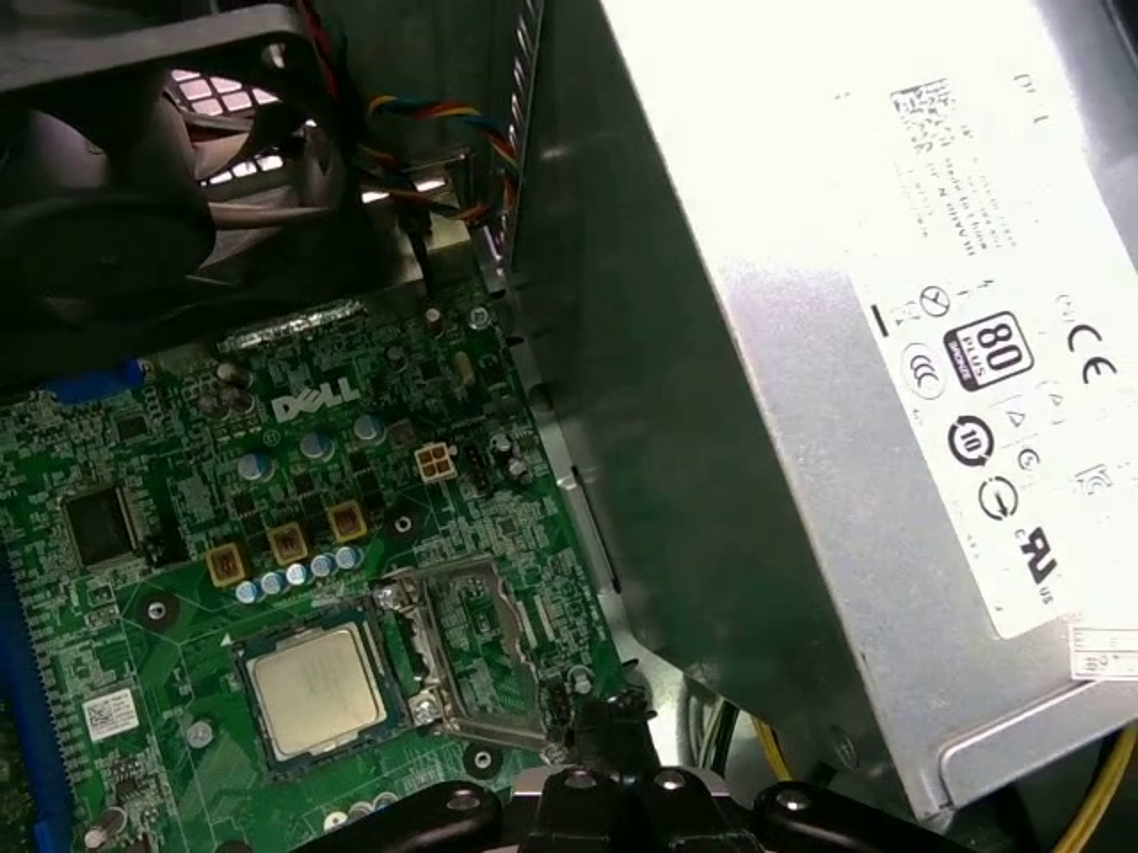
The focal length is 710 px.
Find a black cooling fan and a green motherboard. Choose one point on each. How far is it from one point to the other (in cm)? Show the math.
Black cooling fan: pixel (125, 265), depth ≈ 13.0 cm
Green motherboard: pixel (310, 599), depth ≈ 21.2 cm
Difference across the image ≈ 8.1 cm
Depth difference = 21.2 − 13.0 = 8.2 cm
Distance = √(difference across the image² + depth difference²) = √(8.1² + 8.2²) = 11.5 cm
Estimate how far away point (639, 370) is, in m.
0.135
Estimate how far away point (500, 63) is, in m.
0.152
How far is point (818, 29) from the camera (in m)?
0.100
